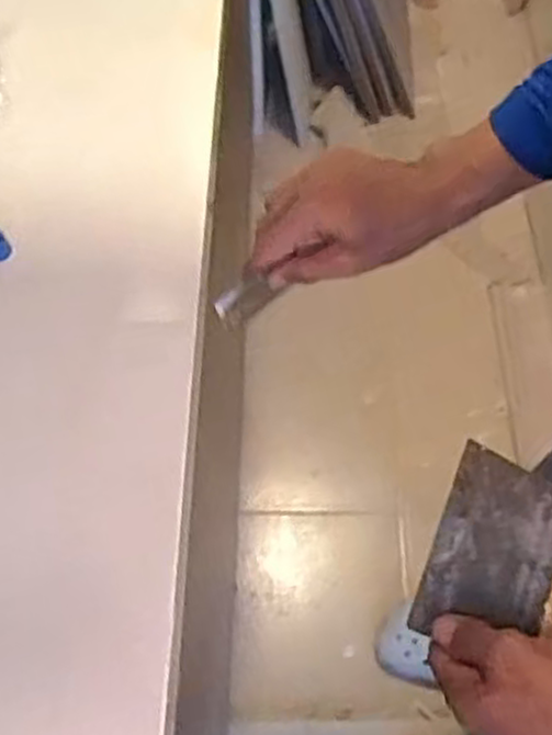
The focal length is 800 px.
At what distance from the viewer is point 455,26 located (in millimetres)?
2059

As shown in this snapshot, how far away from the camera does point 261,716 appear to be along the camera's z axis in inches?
50.18

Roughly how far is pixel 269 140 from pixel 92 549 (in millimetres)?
903

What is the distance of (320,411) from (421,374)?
21.8 centimetres

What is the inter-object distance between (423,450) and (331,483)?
18.9 cm

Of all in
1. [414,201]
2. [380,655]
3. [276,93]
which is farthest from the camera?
[276,93]

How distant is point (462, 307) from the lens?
1.600 m

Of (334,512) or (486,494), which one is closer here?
(486,494)

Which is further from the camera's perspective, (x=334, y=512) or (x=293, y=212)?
(x=334, y=512)

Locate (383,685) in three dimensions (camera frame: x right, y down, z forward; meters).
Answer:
(0.169, 0.477, 1.316)

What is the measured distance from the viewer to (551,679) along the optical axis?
1.418 feet

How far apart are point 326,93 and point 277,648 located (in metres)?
1.170

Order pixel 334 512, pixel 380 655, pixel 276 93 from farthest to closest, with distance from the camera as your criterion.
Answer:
1. pixel 276 93
2. pixel 334 512
3. pixel 380 655

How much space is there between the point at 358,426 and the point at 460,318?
30.3 cm

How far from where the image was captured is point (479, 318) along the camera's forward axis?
1.600 meters

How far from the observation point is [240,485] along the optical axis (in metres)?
1.452

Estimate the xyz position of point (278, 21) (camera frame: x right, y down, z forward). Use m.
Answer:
(0.006, -0.723, 1.586)

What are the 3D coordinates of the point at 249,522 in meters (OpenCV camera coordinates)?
(-0.041, 0.256, 1.431)

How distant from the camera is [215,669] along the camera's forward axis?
4.247ft

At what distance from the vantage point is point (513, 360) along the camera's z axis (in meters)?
1.590

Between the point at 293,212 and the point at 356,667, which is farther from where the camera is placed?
the point at 356,667

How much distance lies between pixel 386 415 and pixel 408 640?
0.416 meters

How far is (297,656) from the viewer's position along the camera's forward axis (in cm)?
133.0
